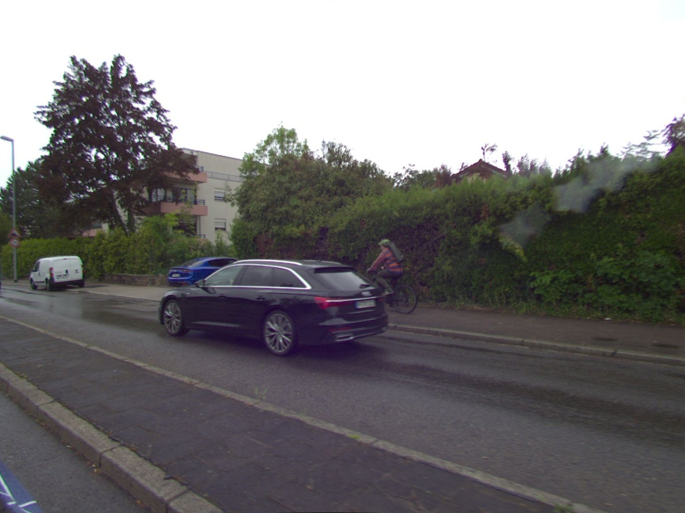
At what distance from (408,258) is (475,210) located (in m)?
2.04

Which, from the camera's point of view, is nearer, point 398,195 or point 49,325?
point 49,325

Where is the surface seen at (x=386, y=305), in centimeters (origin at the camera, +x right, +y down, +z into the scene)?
(59, 63, 571)

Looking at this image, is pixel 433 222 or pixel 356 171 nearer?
pixel 433 222

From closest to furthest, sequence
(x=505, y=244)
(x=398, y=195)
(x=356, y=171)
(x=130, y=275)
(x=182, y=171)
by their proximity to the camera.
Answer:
(x=505, y=244) < (x=398, y=195) < (x=356, y=171) < (x=130, y=275) < (x=182, y=171)

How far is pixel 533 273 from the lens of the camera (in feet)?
32.2

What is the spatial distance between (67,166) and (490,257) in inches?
1023

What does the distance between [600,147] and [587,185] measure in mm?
826

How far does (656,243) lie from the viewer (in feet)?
27.4

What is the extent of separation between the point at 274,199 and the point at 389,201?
4556mm

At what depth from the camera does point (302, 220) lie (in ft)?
47.0

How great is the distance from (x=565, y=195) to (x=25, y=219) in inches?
2185

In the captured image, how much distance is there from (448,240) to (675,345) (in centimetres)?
489

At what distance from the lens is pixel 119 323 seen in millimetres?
23936

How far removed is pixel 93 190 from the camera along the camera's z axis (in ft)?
83.8

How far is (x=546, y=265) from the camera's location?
9.67 meters

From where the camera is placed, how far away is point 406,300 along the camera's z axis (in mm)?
6038

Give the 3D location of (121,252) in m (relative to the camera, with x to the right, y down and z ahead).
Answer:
(-12.39, -0.21, 23.62)

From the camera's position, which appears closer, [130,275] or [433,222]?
[433,222]

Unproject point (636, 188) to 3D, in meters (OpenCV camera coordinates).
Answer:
(5.63, -1.26, 8.32)

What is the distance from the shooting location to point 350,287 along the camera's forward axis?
18.7ft

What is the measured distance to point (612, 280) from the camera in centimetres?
892

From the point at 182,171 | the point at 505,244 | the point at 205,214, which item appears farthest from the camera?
the point at 205,214
